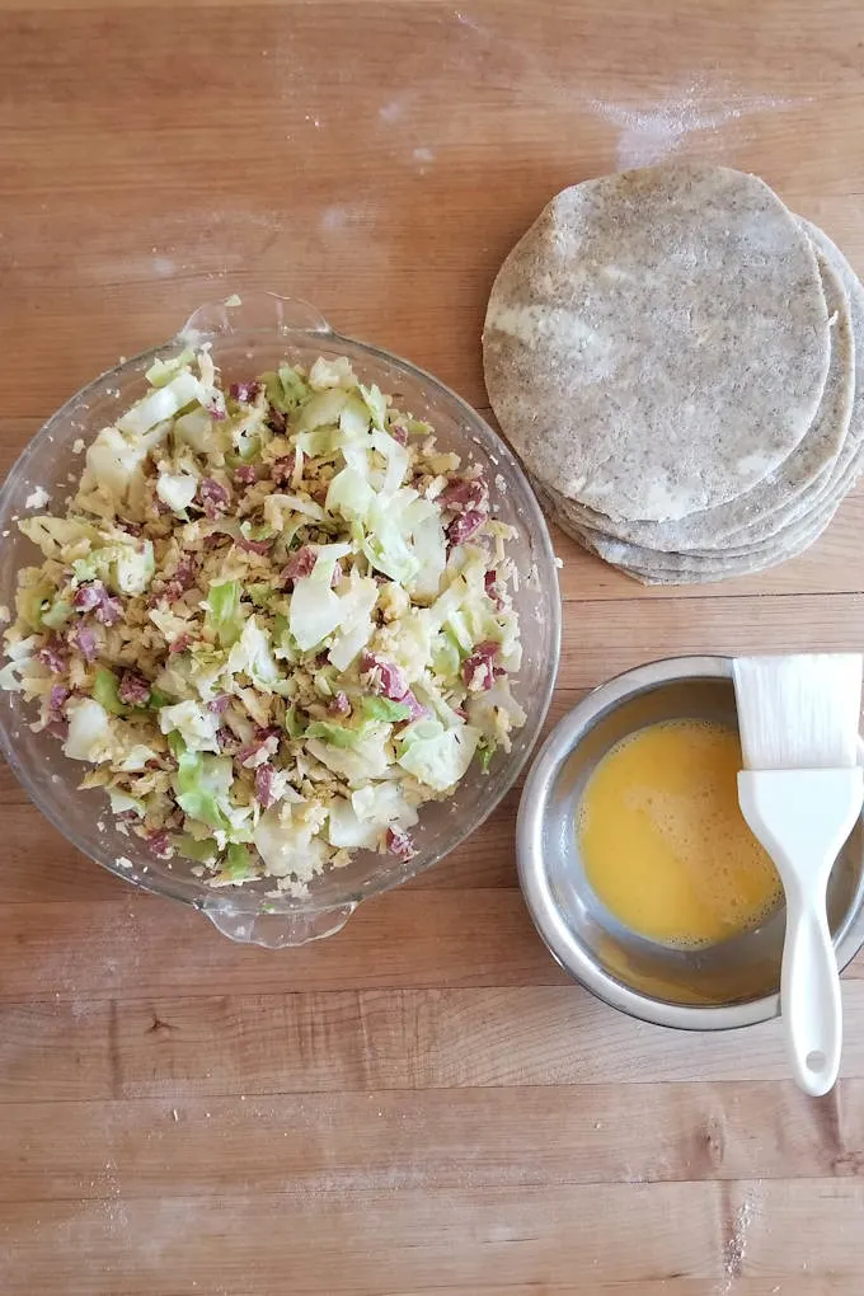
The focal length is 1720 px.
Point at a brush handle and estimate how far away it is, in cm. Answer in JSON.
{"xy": [811, 987], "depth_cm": 70.5}
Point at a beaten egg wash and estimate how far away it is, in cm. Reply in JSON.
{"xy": [675, 836], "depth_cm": 76.4}
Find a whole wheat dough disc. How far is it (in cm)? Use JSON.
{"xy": [657, 339], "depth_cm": 77.5}
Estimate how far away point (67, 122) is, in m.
0.80
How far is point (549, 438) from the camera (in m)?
0.78
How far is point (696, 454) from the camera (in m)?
0.77
